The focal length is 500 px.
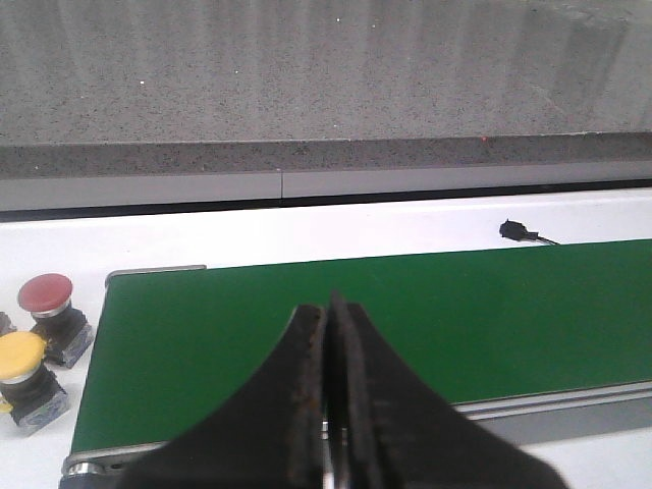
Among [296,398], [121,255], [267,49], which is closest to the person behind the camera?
[296,398]

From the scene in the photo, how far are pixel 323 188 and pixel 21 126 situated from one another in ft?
1.092

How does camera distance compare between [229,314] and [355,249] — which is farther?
[355,249]

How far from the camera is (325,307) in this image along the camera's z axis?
38.5 cm

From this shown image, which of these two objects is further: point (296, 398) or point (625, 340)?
point (625, 340)

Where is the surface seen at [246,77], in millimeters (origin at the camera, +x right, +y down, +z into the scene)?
(-108, -192, 668)

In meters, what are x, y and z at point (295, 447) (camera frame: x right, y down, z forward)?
(-0.004, 0.027, 0.061)

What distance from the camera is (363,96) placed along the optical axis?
0.648 metres

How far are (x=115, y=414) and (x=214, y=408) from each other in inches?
2.41

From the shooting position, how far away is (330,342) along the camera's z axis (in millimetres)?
116

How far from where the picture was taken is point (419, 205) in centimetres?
63.4

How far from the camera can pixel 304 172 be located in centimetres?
59.0

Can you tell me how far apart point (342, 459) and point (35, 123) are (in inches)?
22.13

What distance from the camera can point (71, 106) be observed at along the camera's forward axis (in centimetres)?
57.3

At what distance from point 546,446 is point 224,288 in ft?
0.927

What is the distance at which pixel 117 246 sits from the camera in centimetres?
53.7

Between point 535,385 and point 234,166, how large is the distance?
37.0 cm

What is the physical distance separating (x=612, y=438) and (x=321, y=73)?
1.747 ft

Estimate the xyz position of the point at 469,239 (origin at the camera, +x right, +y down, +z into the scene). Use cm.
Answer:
(16.7, 2.1, 58.7)

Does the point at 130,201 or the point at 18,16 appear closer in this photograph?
the point at 130,201

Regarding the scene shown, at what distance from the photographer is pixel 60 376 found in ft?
1.355

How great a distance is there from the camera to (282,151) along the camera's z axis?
1.829 ft

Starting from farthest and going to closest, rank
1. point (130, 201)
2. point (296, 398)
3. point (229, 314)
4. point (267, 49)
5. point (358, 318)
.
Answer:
point (267, 49)
point (130, 201)
point (229, 314)
point (358, 318)
point (296, 398)
